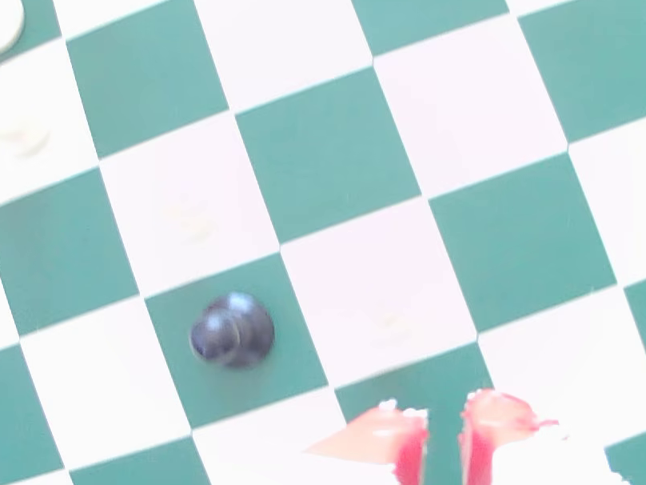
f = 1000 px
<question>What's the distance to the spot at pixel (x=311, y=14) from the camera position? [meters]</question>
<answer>0.250</answer>
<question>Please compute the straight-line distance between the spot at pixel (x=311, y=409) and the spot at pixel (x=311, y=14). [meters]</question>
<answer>0.100</answer>
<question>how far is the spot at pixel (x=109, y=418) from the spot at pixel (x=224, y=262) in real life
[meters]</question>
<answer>0.051</answer>
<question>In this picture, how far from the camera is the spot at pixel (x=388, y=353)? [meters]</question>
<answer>0.241</answer>
